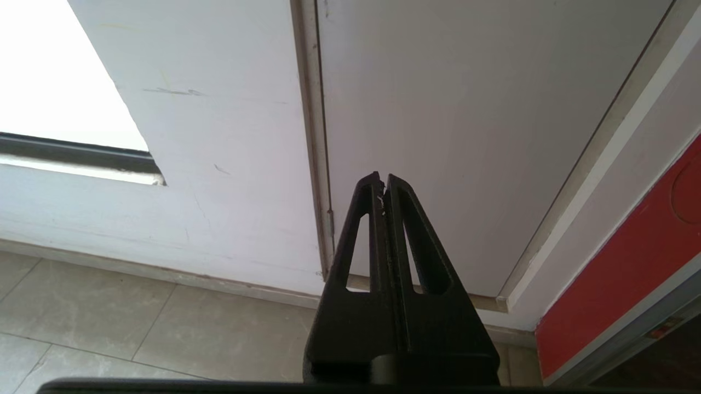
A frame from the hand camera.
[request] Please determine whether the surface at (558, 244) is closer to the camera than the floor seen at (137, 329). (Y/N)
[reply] Y
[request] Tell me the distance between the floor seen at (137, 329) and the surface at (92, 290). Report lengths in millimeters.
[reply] About 263 mm
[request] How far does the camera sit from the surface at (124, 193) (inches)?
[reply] About 38.5 in
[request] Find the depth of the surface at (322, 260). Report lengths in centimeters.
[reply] About 104.3 cm
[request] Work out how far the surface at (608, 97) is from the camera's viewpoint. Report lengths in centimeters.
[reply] About 58.9 cm
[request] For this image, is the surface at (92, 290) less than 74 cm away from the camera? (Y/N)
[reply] N
